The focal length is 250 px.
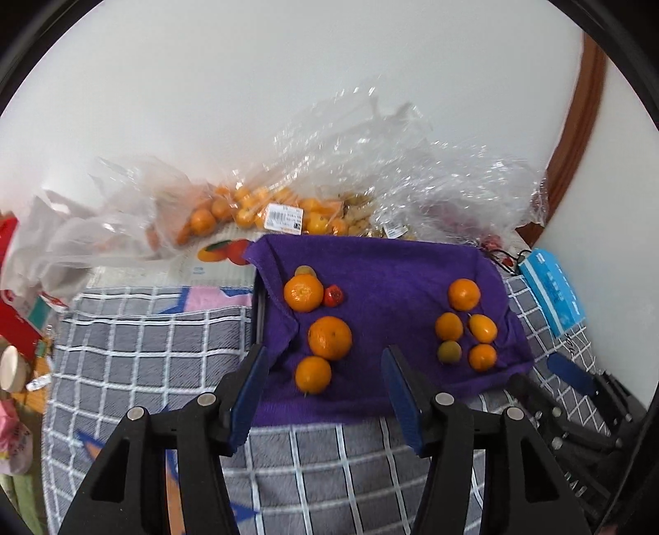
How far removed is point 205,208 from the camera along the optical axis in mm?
331

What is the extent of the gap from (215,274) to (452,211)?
32.9 cm

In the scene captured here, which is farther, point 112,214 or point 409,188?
point 409,188

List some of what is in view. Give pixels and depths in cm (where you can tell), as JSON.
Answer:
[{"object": "small greenish fruit", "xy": [305, 270]}, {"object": "grey checked cloth", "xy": [157, 342], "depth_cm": 22.4}, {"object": "purple towel", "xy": [391, 280], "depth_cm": 32.0}, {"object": "yellow-green fruit", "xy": [449, 352], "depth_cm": 24.2}, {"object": "small red fruit", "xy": [333, 295], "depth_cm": 26.8}]

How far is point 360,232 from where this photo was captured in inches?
13.52

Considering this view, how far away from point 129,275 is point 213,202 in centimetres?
16.5

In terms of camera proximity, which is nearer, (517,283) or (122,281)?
(122,281)

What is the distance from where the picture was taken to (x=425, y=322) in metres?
0.28

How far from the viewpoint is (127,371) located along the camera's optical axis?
0.20m

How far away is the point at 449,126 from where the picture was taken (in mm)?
344

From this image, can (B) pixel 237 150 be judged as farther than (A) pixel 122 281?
Yes

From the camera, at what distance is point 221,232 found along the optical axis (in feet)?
1.13

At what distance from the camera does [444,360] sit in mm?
244

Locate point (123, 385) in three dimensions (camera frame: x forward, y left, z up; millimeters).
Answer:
(185, 209, -103)

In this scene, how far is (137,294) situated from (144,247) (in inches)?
2.33

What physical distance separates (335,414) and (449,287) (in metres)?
0.22

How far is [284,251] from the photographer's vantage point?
11.88 inches

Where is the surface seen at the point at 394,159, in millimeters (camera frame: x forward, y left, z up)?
(319, -98, 180)
